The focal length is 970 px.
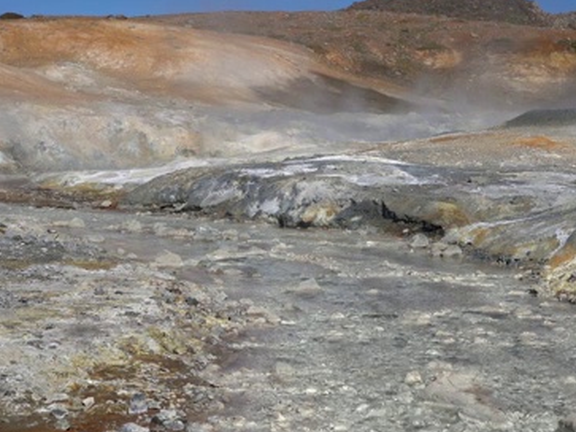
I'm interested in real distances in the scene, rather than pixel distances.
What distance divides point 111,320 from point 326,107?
106 ft

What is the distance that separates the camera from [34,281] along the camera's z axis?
38.8 feet

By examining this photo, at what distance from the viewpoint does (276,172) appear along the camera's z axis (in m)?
23.6

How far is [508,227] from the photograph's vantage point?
56.6 feet

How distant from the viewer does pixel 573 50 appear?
52.4 metres

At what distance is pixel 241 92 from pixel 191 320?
3090 cm

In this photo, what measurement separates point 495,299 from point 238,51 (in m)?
34.1

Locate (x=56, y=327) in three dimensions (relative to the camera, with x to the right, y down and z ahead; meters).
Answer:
(-2.28, 1.11, 9.72)

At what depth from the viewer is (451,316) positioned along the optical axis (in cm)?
1198

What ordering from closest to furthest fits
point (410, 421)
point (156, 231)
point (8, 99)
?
1. point (410, 421)
2. point (156, 231)
3. point (8, 99)

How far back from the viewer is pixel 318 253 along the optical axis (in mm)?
17140

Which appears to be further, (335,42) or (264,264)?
(335,42)

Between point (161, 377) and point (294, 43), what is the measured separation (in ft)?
147

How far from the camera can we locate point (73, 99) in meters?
34.3

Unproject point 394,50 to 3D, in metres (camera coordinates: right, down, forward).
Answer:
(5.97, -9.32, 54.08)

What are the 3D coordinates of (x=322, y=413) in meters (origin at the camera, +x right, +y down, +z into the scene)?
(0.29, 1.64, 8.02)

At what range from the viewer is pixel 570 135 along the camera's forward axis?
1103 inches

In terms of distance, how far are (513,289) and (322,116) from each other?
23.8 metres

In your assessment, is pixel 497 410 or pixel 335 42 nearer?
pixel 497 410

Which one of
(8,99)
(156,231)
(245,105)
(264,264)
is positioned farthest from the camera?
(245,105)

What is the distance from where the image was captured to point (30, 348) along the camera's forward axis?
8.92 metres

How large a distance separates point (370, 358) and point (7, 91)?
26.3 meters

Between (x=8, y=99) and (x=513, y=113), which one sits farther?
(x=513, y=113)
